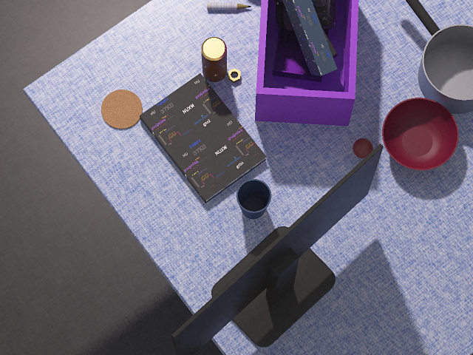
Query: Which one is deeper in the image, the bowl seen at <420, 134> or pixel <126, 232>?
A. pixel <126, 232>
B. the bowl seen at <420, 134>
Result: A
Query: What's the depth of the cup seen at <253, 197> in this frame?
A. 16.8 feet
B. 28.9 feet
C. 9.7 feet
D. 49.8 feet
Result: C
Query: Give the depth of pixel <327, 28> relative to the camera.
A. 5.1 feet
B. 9.8 feet
Result: B
Query: As seen in the photo, which lies farther from the camera: the monitor seen at <272, 274> or the marker seen at <225, 6>?
A. the marker
B. the monitor
Result: A
Query: At what distance from the camera does pixel <469, 72> appear?
A. 10.0 feet
B. 24.5 feet
C. 38.3 feet
D. 15.7 feet
Result: A
Query: Please report how much more distance separates the camera from pixel <208, 121> than from pixel <296, 227>.
A. 0.8 feet
B. 2.7 feet
C. 5.0 feet
D. 1.5 feet
Result: D
